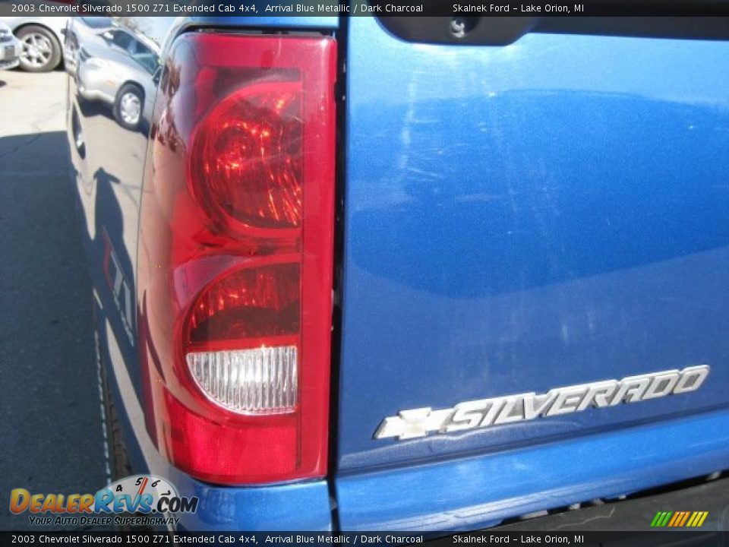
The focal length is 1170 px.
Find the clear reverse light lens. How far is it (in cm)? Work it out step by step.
Position in the image: (249, 378)
Edges: (190, 369), (297, 384)
Span in pixels = sqrt((297 - 190)^2 + (384 - 369)^2) = 108 px
Physical span: about 10.7 cm
Depth = focal length * physical span / span in pixels = 1170 * 10.7 / 108 = 115.9 cm
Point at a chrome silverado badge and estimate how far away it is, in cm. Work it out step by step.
Position in the image: (541, 403)
Edges: (374, 433), (707, 374)
Span in pixels = sqrt((707 - 374)^2 + (433 - 374)^2) = 338 px
Physical span: about 36.0 cm
Depth = focal length * physical span / span in pixels = 1170 * 36.0 / 338 = 124.6 cm
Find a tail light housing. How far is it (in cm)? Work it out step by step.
Position in the image: (241, 257)
Edges: (235, 482), (244, 36)
Span in pixels = sqrt((244 - 235)^2 + (482 - 36)^2) = 446 px
Physical span: about 42.9 cm
Depth = focal length * physical span / span in pixels = 1170 * 42.9 / 446 = 112.5 cm
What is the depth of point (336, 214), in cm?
111.1
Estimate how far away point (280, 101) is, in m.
1.081
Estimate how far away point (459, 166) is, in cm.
111.5
